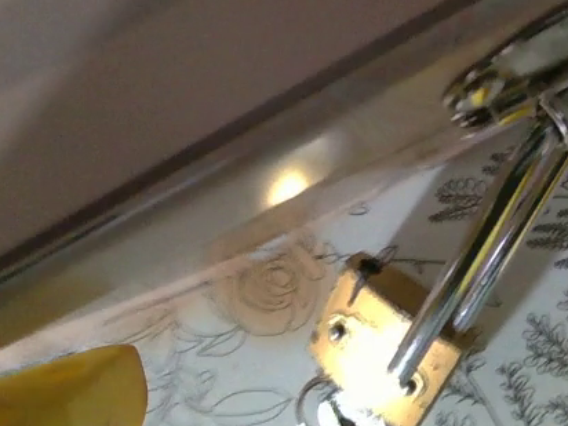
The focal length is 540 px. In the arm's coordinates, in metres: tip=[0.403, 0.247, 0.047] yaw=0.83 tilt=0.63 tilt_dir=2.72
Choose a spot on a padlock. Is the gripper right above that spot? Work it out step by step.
Padlock: at (385, 349)
Going straight down, the gripper lands at: (375, 354)
Offset right in the picture ≈ 0.001 m
Offset up in the picture ≈ 0.001 m
Picture right, in the arm's axes = (cos(yaw), sin(yaw)) = (cos(0.83), sin(0.83)) = (0.675, 0.738)
Picture up, in the arm's axes = (-sin(yaw), cos(yaw)) = (-0.738, 0.675)
Move = offset right × picture right + offset up × picture up = 0.001 × (0.675, 0.738) + 0.001 × (-0.738, 0.675) = (0.000, 0.001) m
Goal = tip + move = (0.403, 0.247) + (0.000, 0.001) = (0.403, 0.248) m
Length of the move = √(0.000² + 0.001²) = 0.001 m
Lined up (within 0.02 m)? 0.001 < 0.02, so yes
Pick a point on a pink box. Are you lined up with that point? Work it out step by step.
Pink box: at (255, 0)
Going straight down, the gripper lands at: (375, 354)
Offset right in the picture ≈ 0.003 m
Offset up in the picture ≈ 0.042 m
Picture right, in the arm's axes = (cos(yaw), sin(yaw)) = (cos(0.83), sin(0.83)) = (0.675, 0.738)
Picture up, in the arm's axes = (-sin(yaw), cos(yaw)) = (-0.738, 0.675)
Move = offset right × picture right + offset up × picture up = 0.003 × (0.675, 0.738) + 0.042 × (-0.738, 0.675) = (-0.029, 0.031) m
Goal = tip + move = (0.403, 0.247) + (-0.029, 0.031) = (0.374, 0.278) m
Length of the move = √((-0.029)² + 0.031²) = 0.042 m
Lined up (within 0.02 m)? 0.042 ≥ 0.02, so no
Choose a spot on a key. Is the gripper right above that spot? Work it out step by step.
Key: at (334, 421)
Going straight down, the gripper lands at: (375, 354)
Offset right in the picture ≈ -0.014 m
Offset up in the picture ≈ -0.018 m
Picture right, in the arm's axes = (cos(yaw), sin(yaw)) = (cos(0.83), sin(0.83)) = (0.675, 0.738)
Picture up, in the arm's axes = (-sin(yaw), cos(yaw)) = (-0.738, 0.675)
Move = offset right × picture right + offset up × picture up = -0.014 × (0.675, 0.738) + (-0.018) × (-0.738, 0.675) = (0.004, -0.022) m
Goal = tip + move = (0.403, 0.247) + (0.004, -0.022) = (0.407, 0.225) m
Length of the move = √(0.004² + (-0.022)²) = 0.022 m
Lined up (within 0.02 m)? 0.022 ≥ 0.02, so no
